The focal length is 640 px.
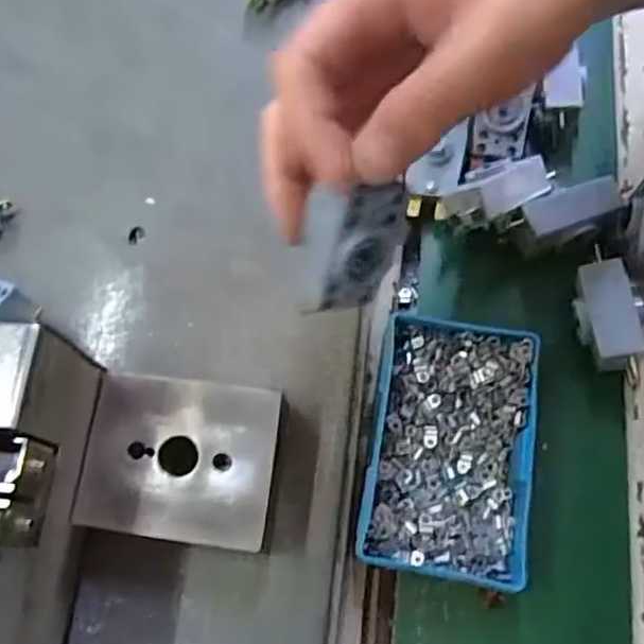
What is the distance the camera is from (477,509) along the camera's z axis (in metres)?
0.298

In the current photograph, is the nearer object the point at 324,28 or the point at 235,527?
the point at 324,28

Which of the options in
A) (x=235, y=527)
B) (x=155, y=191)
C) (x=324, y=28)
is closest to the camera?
(x=324, y=28)

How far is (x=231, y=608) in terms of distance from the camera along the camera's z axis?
0.262 metres

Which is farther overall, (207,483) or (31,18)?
(31,18)

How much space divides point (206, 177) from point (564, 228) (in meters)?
0.182

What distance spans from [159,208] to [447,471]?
0.197 meters

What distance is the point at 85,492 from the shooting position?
0.845 ft

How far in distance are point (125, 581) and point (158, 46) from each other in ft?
0.959

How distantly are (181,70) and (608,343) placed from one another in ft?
0.874

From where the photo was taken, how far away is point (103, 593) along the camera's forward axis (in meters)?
0.264

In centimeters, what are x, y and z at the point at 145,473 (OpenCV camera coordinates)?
(-7.4, 6.3, 25.9)

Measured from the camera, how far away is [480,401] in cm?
31.0

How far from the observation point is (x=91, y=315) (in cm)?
31.3

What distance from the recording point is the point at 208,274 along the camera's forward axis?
0.318 meters

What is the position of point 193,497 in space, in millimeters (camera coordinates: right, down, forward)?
(-52, 71, 254)

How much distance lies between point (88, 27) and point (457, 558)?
356 millimetres

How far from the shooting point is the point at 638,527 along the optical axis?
293 mm

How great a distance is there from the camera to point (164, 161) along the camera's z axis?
13.44 inches

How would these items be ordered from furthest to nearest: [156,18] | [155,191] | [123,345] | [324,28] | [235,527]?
1. [156,18]
2. [155,191]
3. [123,345]
4. [235,527]
5. [324,28]

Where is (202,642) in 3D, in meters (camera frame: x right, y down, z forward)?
(-0.050, 0.133, 0.258)

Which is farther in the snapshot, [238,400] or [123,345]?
[123,345]

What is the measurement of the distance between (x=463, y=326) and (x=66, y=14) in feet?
0.986
